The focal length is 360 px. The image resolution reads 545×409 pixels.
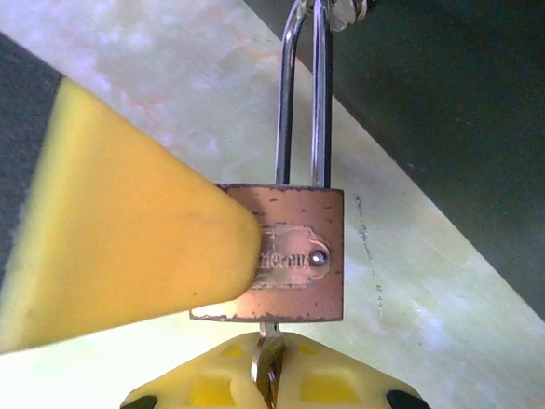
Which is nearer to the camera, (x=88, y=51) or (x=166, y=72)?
(x=166, y=72)

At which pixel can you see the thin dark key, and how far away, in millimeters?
(265, 361), 74 millimeters

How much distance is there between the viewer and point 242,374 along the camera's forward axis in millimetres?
71

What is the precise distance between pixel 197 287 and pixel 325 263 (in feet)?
0.082

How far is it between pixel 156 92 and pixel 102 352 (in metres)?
0.117

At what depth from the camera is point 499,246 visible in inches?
3.70

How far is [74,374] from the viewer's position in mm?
127

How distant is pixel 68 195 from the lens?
4.4 centimetres

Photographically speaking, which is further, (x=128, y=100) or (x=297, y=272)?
(x=128, y=100)

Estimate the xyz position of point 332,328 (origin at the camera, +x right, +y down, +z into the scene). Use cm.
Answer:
(1.8, 3.8, 11.0)

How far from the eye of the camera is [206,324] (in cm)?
12.1

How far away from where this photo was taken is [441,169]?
0.324 feet

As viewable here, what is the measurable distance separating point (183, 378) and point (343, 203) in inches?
1.81

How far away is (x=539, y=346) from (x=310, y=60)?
0.398ft

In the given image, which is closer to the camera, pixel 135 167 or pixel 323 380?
pixel 135 167

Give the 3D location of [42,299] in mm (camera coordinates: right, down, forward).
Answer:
(-28, 12, 43)

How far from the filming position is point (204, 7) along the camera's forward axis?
18.8 centimetres

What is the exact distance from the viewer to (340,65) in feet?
0.392
